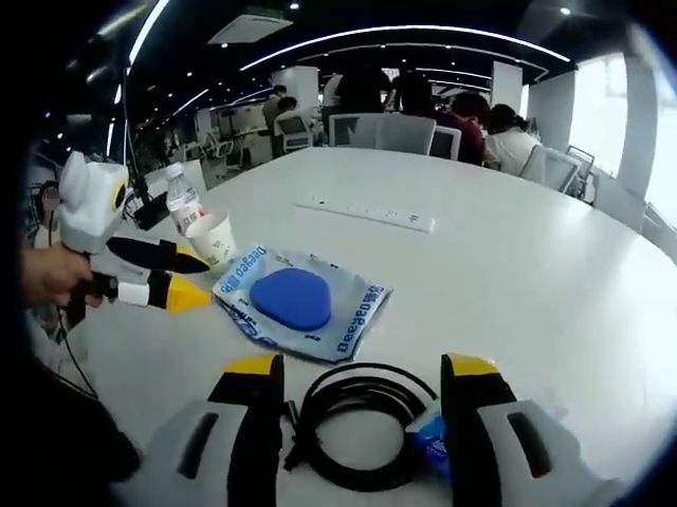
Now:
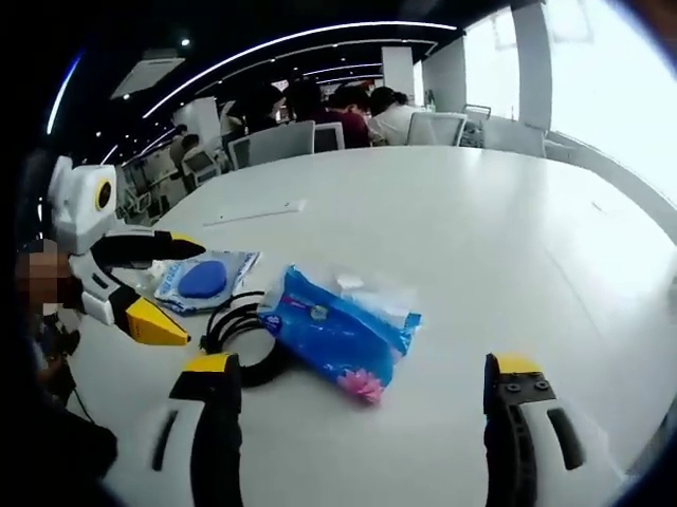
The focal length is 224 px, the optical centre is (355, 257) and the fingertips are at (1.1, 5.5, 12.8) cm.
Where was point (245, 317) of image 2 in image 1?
[361, 394]
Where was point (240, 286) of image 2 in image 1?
[363, 345]
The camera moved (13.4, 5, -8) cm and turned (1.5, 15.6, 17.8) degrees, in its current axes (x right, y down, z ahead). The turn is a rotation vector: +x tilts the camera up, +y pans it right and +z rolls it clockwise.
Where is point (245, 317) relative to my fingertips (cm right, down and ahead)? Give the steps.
Same point in image 1: (361, 394)
Lens distortion: too large to triangulate
Depth ≈ 24.8 cm
Right of the camera ≈ -13.7 cm
Down from the camera ≈ 7.5 cm
Offset = (right, down, depth) − fingertips = (-13.7, 7.5, 24.8) − (1.1, 5.5, 12.8) = (-14.8, 2.0, 12.0) cm
If I closed now, would that point be between the fingertips? no
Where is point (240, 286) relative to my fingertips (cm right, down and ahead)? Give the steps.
Same point in image 1: (363, 345)
Lens distortion: too large to triangulate
Depth ≈ 29.6 cm
Right of the camera ≈ -17.0 cm
Down from the camera ≈ 4.3 cm
Offset = (right, down, depth) − fingertips = (-17.0, 4.3, 29.6) − (1.1, 5.5, 12.8) = (-18.1, -1.2, 16.8) cm
If I closed now, would that point be between the fingertips? no
